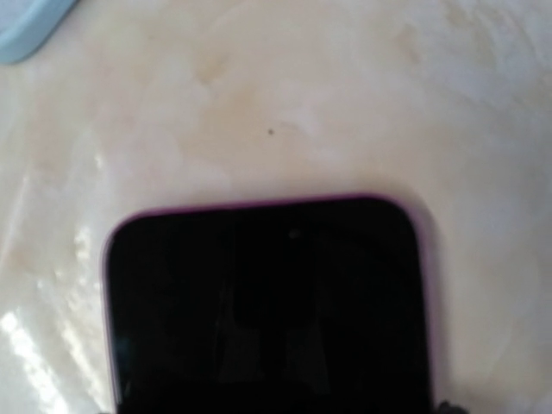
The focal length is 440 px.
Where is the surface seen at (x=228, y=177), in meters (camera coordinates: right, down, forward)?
(-0.010, -0.007, 0.105)

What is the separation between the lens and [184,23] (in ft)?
0.36

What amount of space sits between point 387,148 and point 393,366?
0.171ft

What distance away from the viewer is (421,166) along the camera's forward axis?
0.350 feet

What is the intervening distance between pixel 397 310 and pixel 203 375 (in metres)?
0.04

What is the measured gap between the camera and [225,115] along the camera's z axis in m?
0.11

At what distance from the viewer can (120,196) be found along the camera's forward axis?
104 millimetres

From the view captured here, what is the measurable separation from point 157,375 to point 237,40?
0.08 m

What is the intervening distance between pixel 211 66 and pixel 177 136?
20 millimetres

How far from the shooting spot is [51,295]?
0.10 metres

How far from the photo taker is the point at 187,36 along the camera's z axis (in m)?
0.11

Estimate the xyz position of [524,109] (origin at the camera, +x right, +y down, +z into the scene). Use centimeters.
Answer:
(7.0, -2.7, 11.0)

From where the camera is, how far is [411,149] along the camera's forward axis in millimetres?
107

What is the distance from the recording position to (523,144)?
0.355 ft

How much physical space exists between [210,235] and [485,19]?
97 millimetres

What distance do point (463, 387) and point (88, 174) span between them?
0.353 feet

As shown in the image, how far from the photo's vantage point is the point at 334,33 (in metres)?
0.11

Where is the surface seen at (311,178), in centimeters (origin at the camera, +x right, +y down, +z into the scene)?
(1.0, -0.7, 10.6)
